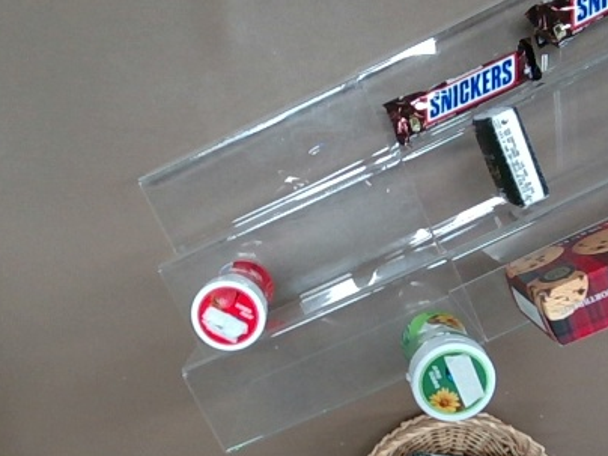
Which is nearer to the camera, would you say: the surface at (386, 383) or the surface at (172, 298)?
surface at (386, 383)
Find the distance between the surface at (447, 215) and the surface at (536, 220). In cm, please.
8.1
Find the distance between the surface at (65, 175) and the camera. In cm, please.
57.6
